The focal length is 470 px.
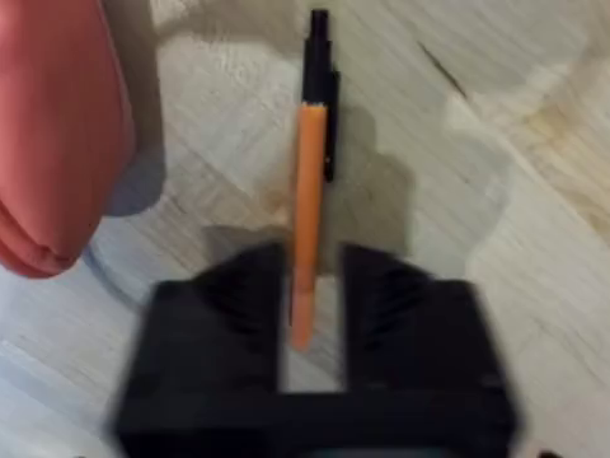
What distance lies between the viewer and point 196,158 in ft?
0.627

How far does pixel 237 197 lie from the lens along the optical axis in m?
0.198

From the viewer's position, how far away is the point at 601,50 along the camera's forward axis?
173 millimetres

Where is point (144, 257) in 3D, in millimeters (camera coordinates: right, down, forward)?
(-72, 13, 210)

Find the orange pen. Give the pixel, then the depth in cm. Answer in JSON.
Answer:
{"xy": [309, 216], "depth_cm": 19.2}

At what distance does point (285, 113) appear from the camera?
0.603 ft

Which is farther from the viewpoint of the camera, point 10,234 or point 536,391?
point 536,391

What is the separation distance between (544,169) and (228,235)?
0.136 metres

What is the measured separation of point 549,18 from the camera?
169mm

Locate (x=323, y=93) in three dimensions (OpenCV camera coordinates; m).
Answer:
(0.007, -0.051, 0.174)

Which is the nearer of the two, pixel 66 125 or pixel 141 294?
pixel 66 125

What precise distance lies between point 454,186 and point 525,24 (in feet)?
0.215

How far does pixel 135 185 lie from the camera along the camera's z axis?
7.73 inches

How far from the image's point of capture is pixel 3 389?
0.787 ft

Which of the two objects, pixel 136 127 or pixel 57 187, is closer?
pixel 57 187

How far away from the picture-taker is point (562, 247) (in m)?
0.205

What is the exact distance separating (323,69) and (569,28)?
3.66 inches

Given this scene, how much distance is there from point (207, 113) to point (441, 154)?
0.096 metres
